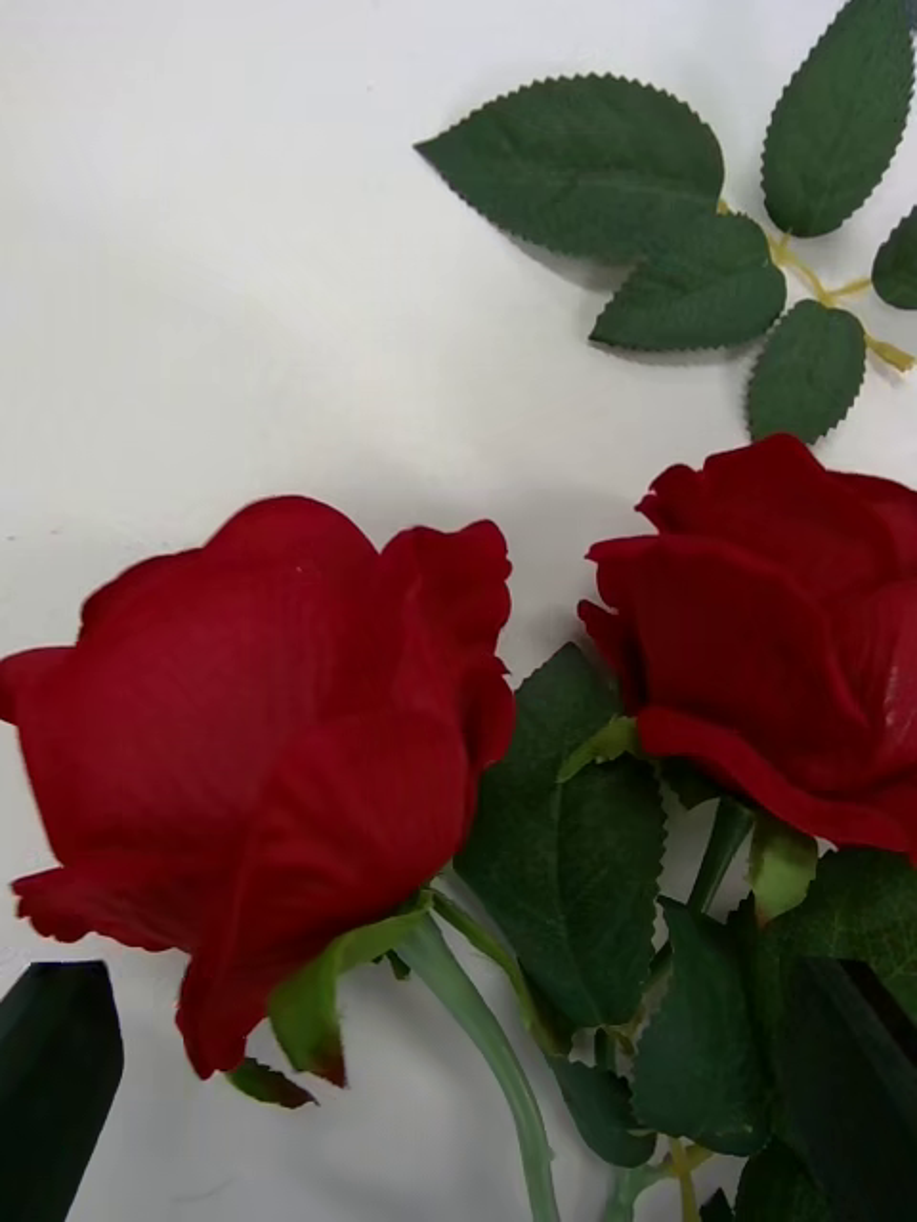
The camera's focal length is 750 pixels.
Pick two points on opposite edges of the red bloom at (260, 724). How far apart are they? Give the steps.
Actual size ≈ 6.2 cm
Endpoints: (119, 577), (417, 887)
Size in pixels = √((417 − 119)² + (887 − 577)²) = 430 px
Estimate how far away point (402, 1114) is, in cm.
15.1
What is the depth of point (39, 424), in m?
0.156
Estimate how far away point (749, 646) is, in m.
0.120
